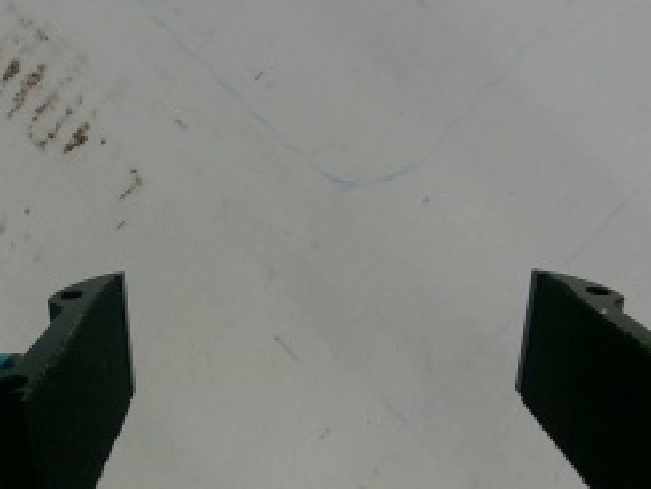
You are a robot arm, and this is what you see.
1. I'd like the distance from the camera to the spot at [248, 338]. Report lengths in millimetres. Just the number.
246
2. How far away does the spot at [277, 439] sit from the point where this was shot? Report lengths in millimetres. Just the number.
244
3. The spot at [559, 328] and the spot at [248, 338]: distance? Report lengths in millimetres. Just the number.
167
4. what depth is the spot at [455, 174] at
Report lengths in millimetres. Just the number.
250
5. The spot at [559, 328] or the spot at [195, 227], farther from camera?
spot at [195, 227]
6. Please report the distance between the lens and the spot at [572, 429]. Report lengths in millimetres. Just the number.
94
